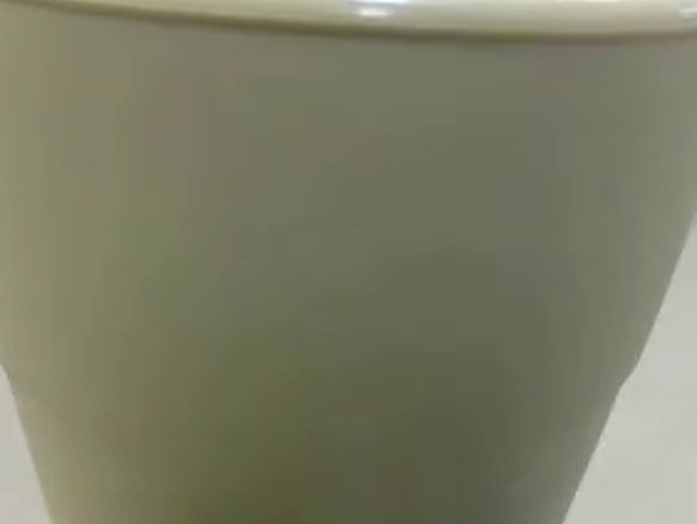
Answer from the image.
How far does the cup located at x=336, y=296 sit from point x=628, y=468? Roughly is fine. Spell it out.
Twenty-one centimetres.
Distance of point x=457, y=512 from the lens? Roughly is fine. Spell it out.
Seven centimetres.
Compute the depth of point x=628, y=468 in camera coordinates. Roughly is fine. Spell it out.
Twenty-five centimetres.
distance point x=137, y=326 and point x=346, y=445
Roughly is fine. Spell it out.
Two centimetres.
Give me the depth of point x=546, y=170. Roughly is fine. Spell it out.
Five centimetres.
